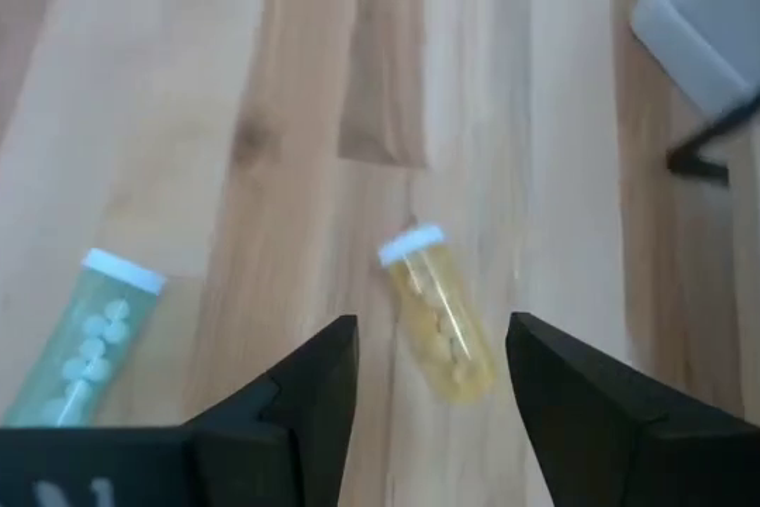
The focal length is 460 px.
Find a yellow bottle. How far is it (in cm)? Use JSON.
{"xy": [437, 323], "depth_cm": 18.5}
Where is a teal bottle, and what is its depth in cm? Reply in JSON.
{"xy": [83, 335], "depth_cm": 15.5}
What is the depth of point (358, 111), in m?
0.20
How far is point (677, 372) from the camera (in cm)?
19.2
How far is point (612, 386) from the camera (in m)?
0.07
